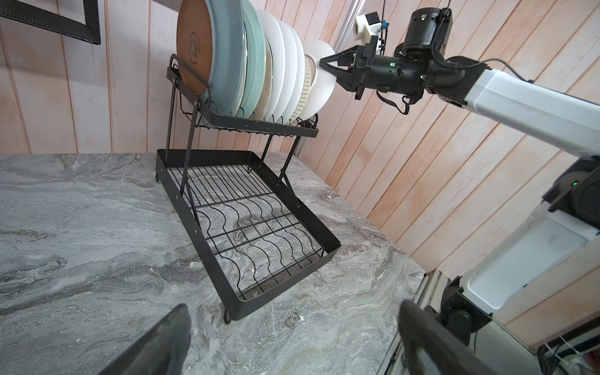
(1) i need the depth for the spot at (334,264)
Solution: approx. 21.1 inches
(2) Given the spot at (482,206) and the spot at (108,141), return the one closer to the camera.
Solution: the spot at (108,141)
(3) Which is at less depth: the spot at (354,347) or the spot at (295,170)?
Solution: the spot at (354,347)
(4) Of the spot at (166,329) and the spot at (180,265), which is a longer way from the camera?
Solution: the spot at (180,265)
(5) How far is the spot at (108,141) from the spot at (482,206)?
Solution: approx. 41.7 inches
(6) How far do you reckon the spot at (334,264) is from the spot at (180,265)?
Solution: approx. 13.8 inches
